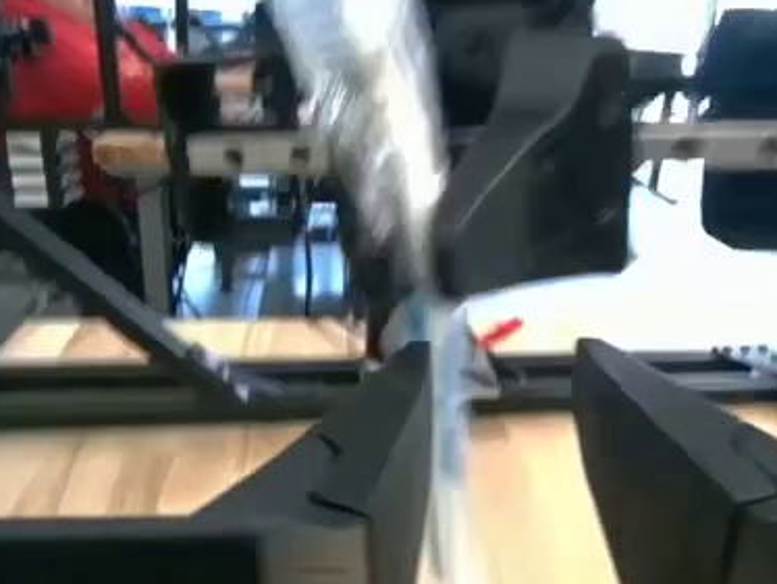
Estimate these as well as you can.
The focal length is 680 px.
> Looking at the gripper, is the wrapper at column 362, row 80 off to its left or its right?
left
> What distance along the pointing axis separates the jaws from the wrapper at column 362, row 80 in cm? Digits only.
0.7
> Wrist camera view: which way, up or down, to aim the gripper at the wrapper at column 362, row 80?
up
